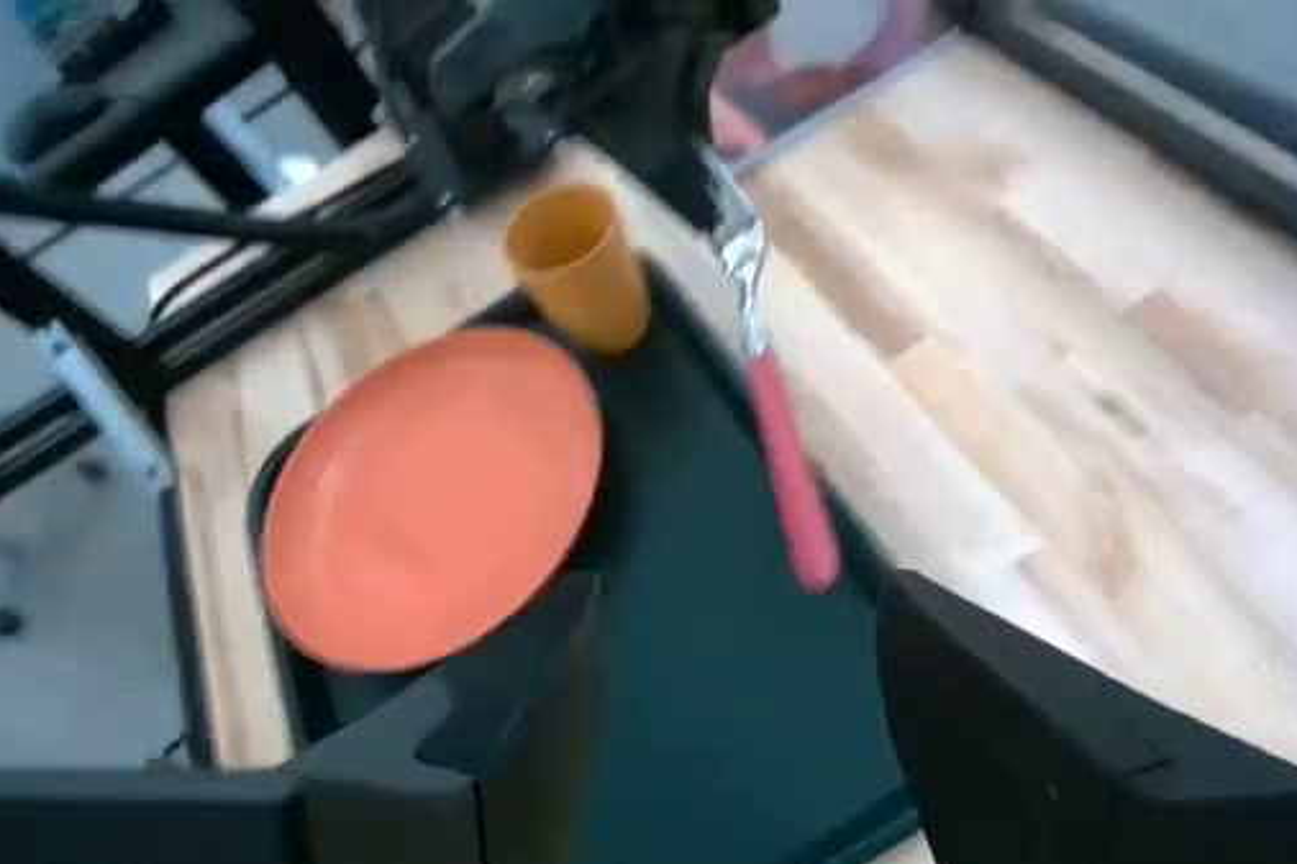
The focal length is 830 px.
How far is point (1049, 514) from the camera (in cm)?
44.8
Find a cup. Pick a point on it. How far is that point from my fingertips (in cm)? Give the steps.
Where the fingertips would meet: at (744, 608), depth ≈ 10.9 cm
Cup: at (580, 273), depth ≈ 52.4 cm
Forward = object depth − fingertip depth = 52.4 − 10.9 = 41.5 cm
Right of the fingertips ≈ -6.3 cm
Down from the fingertips ≈ -14.1 cm
Straight-line distance = √(forward² + right² + down²) = √(41.5² + (-6.3)² + (-14.1)²) = 44.3 cm
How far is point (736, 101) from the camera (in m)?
0.702
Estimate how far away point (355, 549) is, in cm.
57.7
